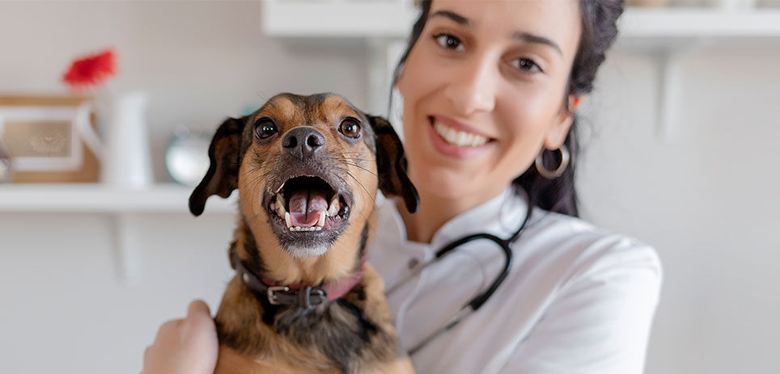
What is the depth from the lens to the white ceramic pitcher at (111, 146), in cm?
210.9
